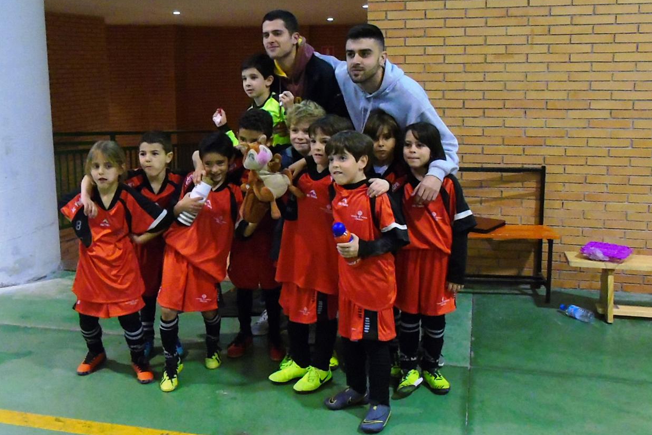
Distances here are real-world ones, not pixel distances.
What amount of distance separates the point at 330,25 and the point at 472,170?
12.9 m

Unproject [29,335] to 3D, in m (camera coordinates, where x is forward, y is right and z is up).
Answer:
(4.79, -2.29, -0.91)

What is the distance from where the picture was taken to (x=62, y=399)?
3.76 meters

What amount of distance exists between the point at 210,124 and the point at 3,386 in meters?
14.5

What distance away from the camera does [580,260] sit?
5.20 meters

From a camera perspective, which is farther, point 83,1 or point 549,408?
point 83,1

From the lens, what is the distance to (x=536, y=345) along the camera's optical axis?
15.3 ft

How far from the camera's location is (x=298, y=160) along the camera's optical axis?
3.79 meters

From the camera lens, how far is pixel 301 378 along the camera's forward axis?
12.9 ft

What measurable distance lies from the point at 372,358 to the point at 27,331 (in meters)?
2.99

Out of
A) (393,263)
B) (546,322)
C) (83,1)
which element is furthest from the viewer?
(83,1)

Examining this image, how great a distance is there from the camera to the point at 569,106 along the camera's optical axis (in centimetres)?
570

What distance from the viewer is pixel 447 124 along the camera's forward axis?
5969 mm

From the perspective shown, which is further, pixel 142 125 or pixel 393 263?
pixel 142 125

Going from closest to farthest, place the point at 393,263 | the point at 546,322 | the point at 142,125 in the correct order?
the point at 393,263 < the point at 546,322 < the point at 142,125

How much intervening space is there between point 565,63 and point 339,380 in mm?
3600

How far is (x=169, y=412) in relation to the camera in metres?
3.60

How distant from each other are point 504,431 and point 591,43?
148 inches

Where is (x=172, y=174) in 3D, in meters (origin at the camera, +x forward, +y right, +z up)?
(4.20, -1.03, 0.29)

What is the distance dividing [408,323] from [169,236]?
1.58 meters

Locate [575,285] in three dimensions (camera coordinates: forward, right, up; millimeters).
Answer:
(5964, 2389, -653)

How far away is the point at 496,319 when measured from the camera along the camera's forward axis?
17.1ft

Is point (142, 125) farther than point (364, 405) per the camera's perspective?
Yes
